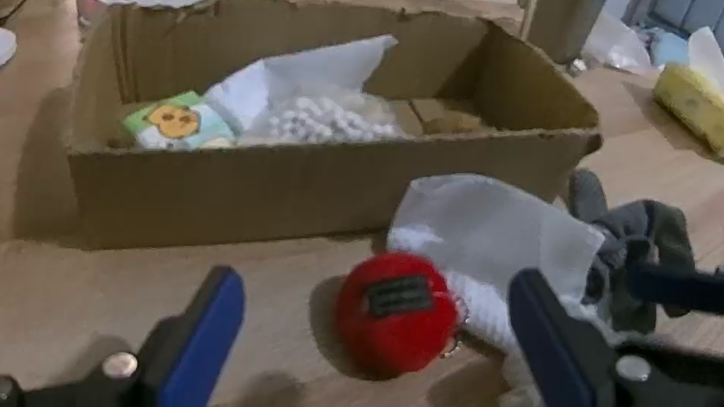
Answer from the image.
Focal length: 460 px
Question: Which direction, right or left in the image, do you nudge the red plush ball to move it nearer the yellow tissue pack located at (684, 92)?
(A) left (B) right
Answer: B

Question: A gripper starting at the camera moves straight at a fixed speed. Which of the yellow tissue pack or the red plush ball takes less time to reach?
(A) the yellow tissue pack (B) the red plush ball
Answer: B

Question: Reading the image from its right edge, does the yellow tissue pack come later than the red plush ball?
(A) no (B) yes
Answer: A

Question: If the camera were focused on the red plush ball, would switching to the yellow tissue pack mean focusing farther away?
(A) no (B) yes
Answer: B

